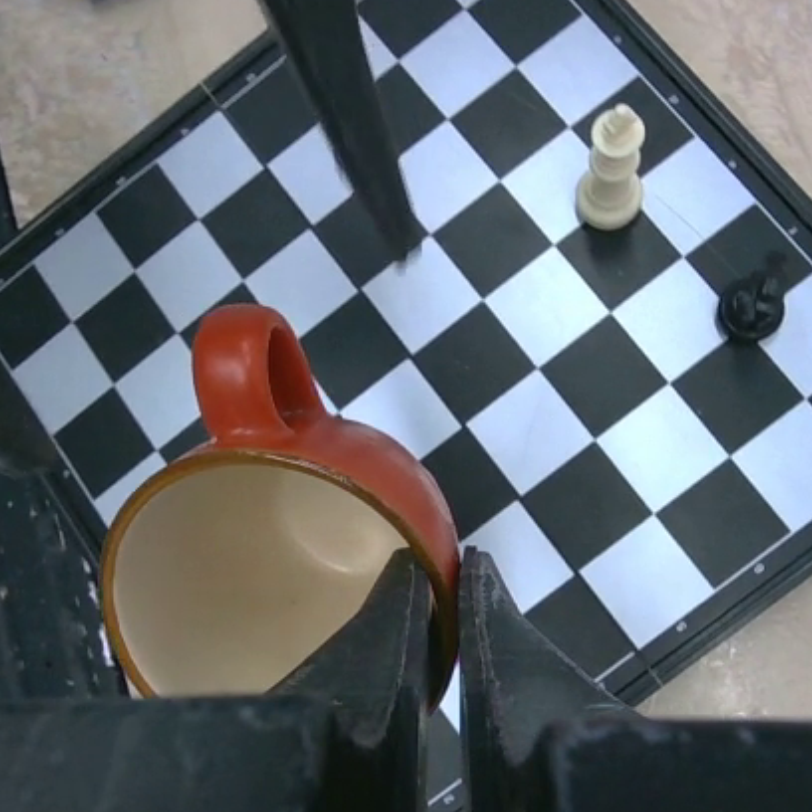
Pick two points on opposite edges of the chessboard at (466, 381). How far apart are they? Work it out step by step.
Actual size ≈ 31.2 cm
Edge pixels: (218, 73), (692, 660)
Size in pixels = sqrt((692 - 218)^2 + (660 - 73)^2) = 754 px
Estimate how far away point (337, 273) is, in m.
0.32
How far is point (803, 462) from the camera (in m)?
0.29
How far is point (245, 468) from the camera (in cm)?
14.5
